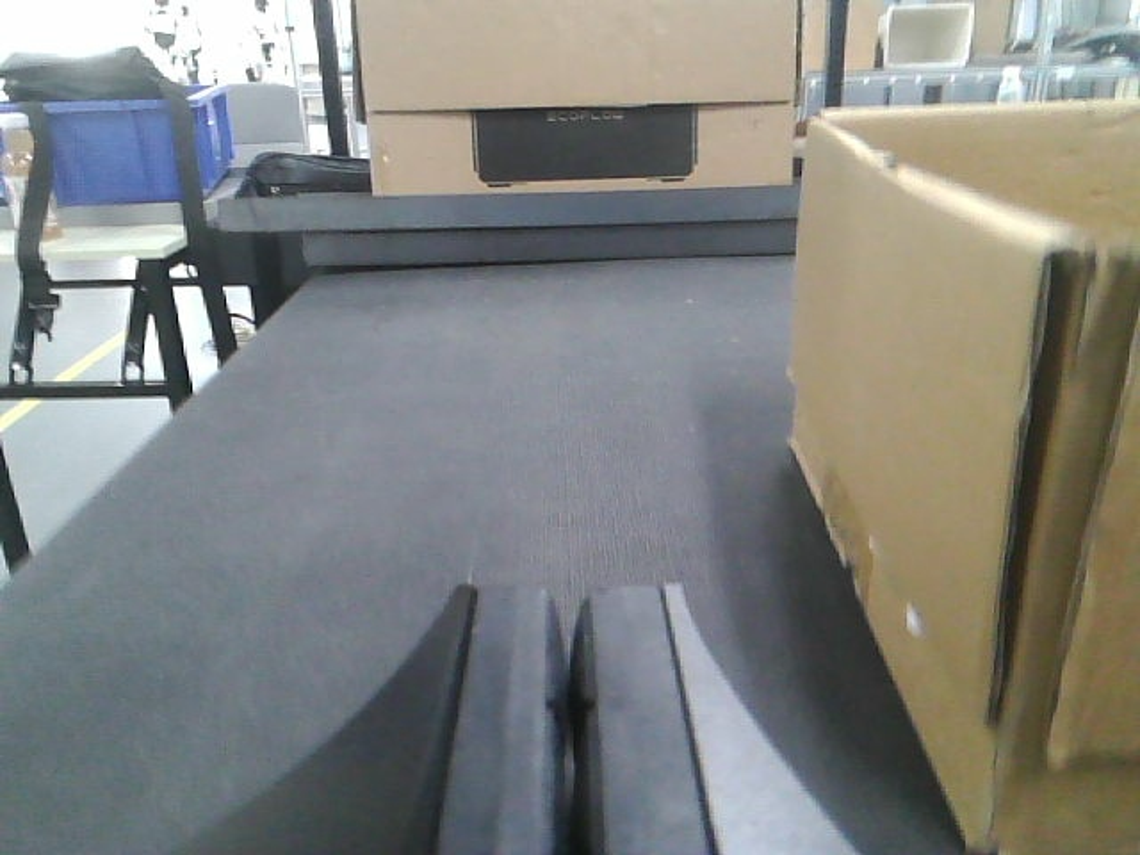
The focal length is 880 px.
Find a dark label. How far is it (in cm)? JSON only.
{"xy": [585, 146], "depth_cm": 97.1}
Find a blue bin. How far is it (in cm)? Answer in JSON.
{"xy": [125, 143], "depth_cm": 143.8}
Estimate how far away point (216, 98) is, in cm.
161.7
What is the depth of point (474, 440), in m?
0.57
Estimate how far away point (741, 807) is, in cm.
6.8
